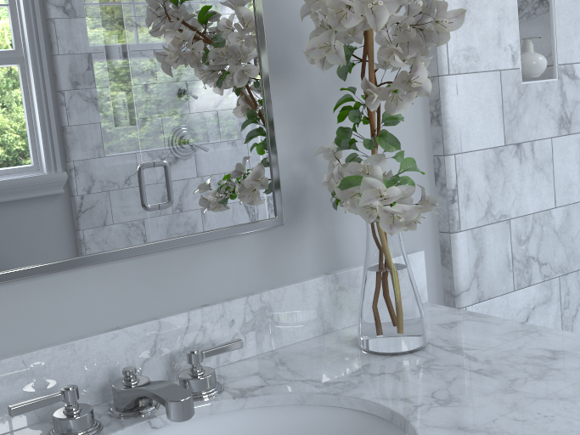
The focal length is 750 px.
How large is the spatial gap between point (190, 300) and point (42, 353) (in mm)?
268

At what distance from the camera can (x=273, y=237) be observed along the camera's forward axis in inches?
53.9

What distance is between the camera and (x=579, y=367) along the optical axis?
45.5 inches

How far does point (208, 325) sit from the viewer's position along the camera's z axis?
1.28m

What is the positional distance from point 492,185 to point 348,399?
3.39m

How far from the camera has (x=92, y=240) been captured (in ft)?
3.74

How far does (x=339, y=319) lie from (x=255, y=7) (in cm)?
60

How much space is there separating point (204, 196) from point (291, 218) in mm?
207

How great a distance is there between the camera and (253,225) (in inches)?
51.5

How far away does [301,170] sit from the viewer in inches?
55.0

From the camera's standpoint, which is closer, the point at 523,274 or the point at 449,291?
the point at 449,291

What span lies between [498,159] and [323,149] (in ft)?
10.5

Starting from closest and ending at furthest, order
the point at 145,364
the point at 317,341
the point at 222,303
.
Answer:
1. the point at 145,364
2. the point at 222,303
3. the point at 317,341

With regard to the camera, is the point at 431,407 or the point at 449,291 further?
the point at 449,291

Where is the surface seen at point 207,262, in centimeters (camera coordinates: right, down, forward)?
(-14, 8, 129)

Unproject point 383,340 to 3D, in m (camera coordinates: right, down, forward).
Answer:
(0.16, 0.21, 1.28)

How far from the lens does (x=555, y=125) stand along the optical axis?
4273 millimetres

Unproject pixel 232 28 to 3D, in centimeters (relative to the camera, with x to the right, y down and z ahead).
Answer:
(-10, -32, 126)

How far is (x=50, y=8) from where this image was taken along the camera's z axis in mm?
1081

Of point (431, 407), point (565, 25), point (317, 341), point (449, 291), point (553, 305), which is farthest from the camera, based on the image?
point (565, 25)

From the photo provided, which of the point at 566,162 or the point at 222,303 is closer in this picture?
the point at 222,303

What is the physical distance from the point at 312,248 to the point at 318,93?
29cm

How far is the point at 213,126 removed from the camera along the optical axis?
1.25 metres
